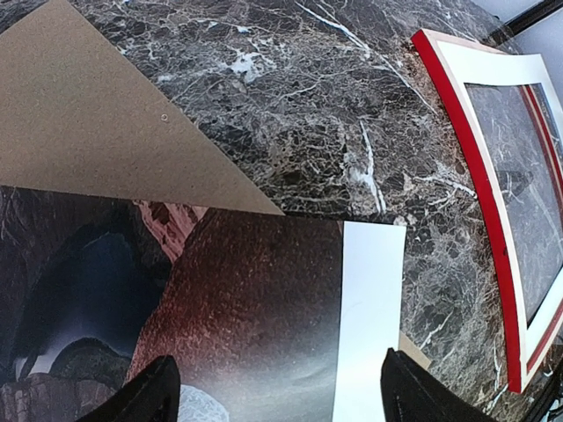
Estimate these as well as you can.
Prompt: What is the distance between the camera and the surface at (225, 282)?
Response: 15.8cm

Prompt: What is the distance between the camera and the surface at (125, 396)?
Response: 6.3cm

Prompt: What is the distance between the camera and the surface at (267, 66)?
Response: 19.6cm

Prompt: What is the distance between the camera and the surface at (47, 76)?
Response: 13.9cm

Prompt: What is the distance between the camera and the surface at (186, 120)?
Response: 16.5cm

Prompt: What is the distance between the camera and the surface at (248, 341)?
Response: 15.5cm

